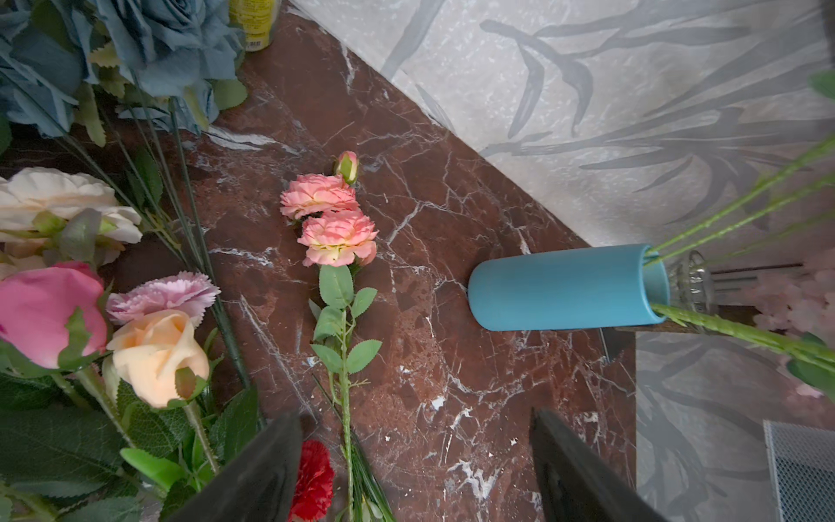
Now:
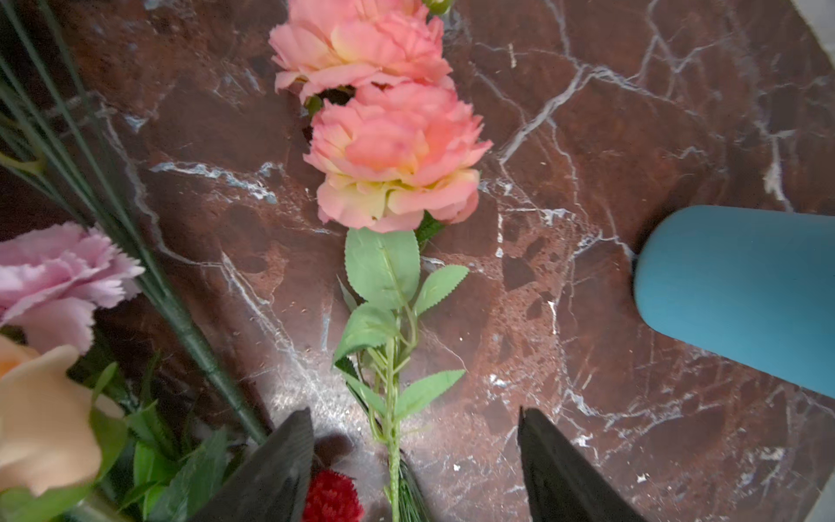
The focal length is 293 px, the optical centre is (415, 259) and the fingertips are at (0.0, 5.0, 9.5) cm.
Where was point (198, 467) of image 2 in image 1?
[234, 410]
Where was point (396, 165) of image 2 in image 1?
[343, 237]
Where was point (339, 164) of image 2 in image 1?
[318, 238]
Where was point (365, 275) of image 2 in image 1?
[327, 290]
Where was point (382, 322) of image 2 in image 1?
[335, 318]
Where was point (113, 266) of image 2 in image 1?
[210, 288]
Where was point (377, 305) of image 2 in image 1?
[333, 307]
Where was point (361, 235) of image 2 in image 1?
[326, 269]
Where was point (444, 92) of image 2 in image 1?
[358, 212]
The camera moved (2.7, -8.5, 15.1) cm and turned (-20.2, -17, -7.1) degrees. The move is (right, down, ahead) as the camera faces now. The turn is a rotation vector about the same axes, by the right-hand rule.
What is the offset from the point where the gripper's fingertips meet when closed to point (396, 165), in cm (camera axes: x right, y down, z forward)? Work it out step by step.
Same point in image 1: (343, 237)
Lens distortion: small
Without the rotation = (343, 237) rotated by (20.2, 17, 7.1) degrees = (440, 123)
Parallax in x = 440 − 396 = 44 px
Pixels from centre = 440 − 415 = 25 px
Depth = (focal length × move right − pixels from centre × move ahead) ÷ parallax = (293 × 2.7 − 25 × 15.1) ÷ 44 = (791.1 − 377.5) ÷ 44 = 413.6 ÷ 44 = 9.4 cm
Right of the camera ≈ -0.6 cm
Down from the camera ≈ -2.8 cm
From the fingertips = (right, down, depth) − fingertips = (-0.6, -2.8, 9.4) − (0.0, 5.0, 9.5) = (-0.6, -7.8, -0.1) cm
Between the fingers? no
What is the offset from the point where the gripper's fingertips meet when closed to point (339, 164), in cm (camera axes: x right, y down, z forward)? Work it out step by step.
Same point in image 1: (318, 238)
Lens distortion: small
Without the rotation = (318, 238) rotated by (20.2, 17, 7.1) degrees = (414, 123)
Parallax in x = 414 − 339 = 75 px
Pixels from centre = 414 − 415 = -1 px
Depth = (focal length × move right − pixels from centre × move ahead) ÷ parallax = (293 × 2.7 − (-1) × 15.1) ÷ 75 = (791.1 − (-15.1)) ÷ 75 = 806.2 ÷ 75 = 10.7 cm
Right of the camera ≈ -2.8 cm
Down from the camera ≈ -3.3 cm
From the fingertips = (right, down, depth) − fingertips = (-2.8, -3.3, 10.7) − (0.0, 5.0, 9.5) = (-2.8, -8.3, 1.2) cm
Between the fingers? no
